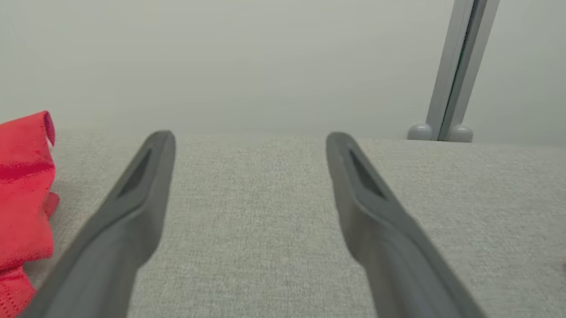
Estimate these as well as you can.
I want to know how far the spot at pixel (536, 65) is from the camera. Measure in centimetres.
64 cm
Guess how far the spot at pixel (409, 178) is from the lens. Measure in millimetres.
342 mm
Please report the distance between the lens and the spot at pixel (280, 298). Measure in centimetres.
23 cm
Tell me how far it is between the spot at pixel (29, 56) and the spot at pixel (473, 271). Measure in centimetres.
72 cm
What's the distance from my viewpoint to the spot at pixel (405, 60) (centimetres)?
64 cm
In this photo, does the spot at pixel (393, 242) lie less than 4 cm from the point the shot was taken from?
No
